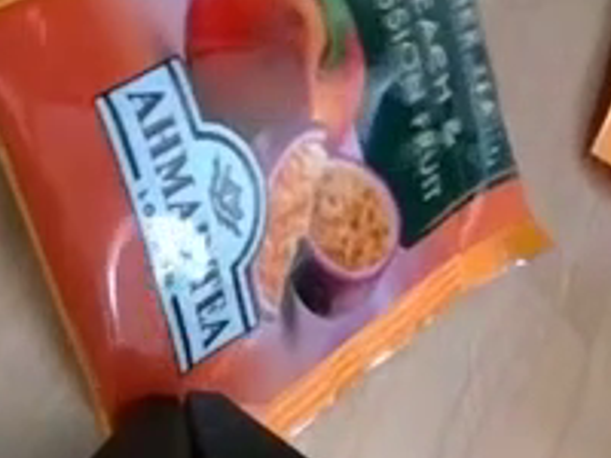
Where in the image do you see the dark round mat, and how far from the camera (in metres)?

The camera can't see the dark round mat from here.

